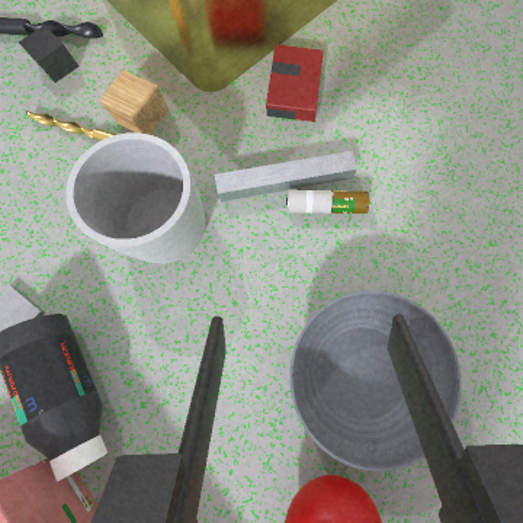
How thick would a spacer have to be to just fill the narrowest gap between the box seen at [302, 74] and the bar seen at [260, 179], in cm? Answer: 4.2
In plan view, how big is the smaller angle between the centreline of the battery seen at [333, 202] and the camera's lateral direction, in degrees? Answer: 2
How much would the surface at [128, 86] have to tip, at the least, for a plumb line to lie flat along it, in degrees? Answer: 90
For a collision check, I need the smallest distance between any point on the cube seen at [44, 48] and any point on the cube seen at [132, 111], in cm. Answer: 6.1
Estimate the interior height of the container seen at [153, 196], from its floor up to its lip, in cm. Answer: 6.8
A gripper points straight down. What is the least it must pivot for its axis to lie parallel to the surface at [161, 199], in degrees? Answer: 90
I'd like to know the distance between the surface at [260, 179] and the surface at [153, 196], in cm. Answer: 9.0
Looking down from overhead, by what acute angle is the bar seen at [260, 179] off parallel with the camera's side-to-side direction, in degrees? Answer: 10
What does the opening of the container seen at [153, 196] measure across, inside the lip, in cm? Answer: 6.8
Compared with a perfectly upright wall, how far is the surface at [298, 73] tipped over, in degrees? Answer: 90
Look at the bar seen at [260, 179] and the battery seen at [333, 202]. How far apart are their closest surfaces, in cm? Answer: 0.5
